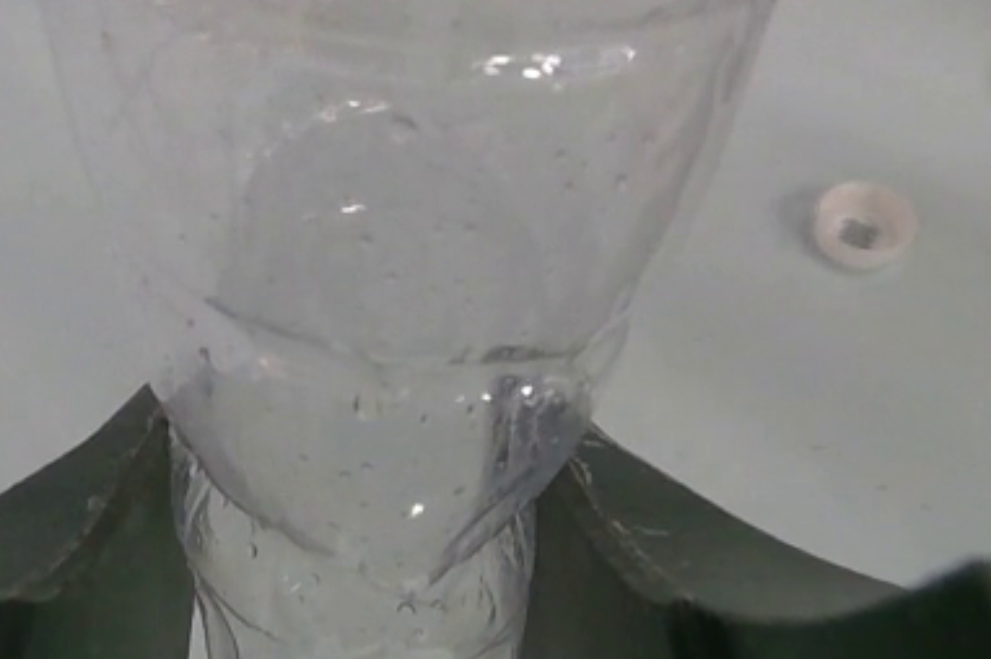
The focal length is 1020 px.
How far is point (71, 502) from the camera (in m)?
0.093
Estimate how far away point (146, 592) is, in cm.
10.2
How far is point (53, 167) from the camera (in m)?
0.427
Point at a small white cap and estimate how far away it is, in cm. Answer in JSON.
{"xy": [865, 227], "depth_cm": 35.4}
